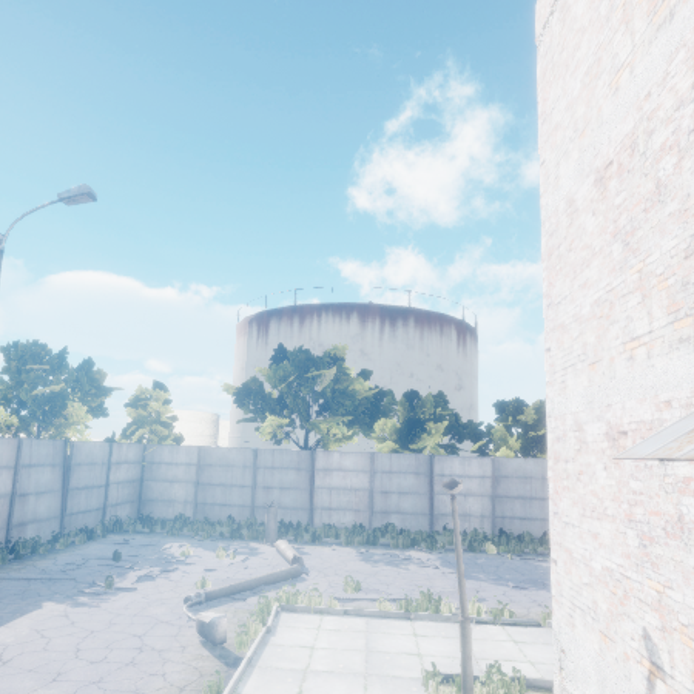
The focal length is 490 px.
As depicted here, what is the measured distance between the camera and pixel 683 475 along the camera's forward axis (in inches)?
189

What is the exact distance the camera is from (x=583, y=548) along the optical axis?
271 inches

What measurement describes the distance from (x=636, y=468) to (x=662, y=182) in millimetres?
3133

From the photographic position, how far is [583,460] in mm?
7025

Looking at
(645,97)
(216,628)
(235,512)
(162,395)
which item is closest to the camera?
(645,97)

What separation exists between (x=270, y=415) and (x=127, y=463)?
7732mm

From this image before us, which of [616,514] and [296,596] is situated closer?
[616,514]

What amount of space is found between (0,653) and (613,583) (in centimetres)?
985

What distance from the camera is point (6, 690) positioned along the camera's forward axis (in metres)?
6.88

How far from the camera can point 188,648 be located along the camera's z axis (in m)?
8.68

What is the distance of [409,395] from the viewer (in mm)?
30474

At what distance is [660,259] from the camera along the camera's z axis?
214 inches

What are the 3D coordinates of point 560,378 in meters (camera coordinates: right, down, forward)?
(3.43, 0.54, 8.03)

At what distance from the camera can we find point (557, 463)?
7.98 meters

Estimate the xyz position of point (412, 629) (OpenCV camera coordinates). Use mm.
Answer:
(1384, 6057, 10191)

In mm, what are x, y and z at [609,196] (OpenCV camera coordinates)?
(3414, -1927, 6673)

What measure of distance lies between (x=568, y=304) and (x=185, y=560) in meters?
13.9

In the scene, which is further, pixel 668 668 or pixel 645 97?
pixel 645 97

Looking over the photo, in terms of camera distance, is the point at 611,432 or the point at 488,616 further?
the point at 488,616

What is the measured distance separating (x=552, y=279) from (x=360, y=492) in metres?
17.5

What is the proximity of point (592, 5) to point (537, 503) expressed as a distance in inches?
819

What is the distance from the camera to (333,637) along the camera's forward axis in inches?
376

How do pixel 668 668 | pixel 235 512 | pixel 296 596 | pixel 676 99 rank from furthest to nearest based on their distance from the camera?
1. pixel 235 512
2. pixel 296 596
3. pixel 676 99
4. pixel 668 668
